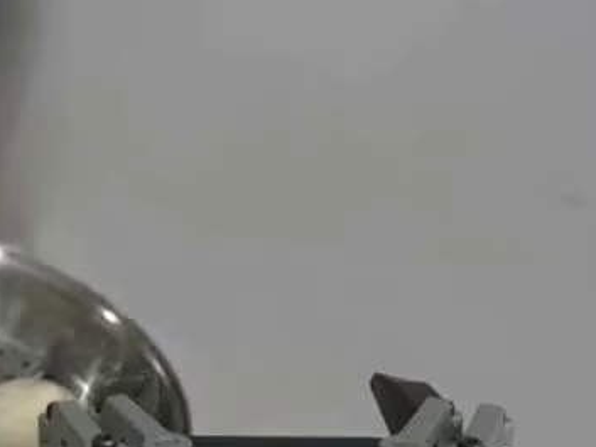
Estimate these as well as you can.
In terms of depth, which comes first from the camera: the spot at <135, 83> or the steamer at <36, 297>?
The steamer at <36, 297> is nearer.

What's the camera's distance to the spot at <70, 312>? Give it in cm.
Approximately 44.1 cm.

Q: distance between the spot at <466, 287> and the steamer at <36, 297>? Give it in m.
It comes to 0.343 m.

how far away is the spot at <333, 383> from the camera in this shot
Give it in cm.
50.7 cm from the camera.

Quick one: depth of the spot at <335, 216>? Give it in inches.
Maybe 21.1 in.

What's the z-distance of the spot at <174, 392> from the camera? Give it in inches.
Looks like 15.2 in.

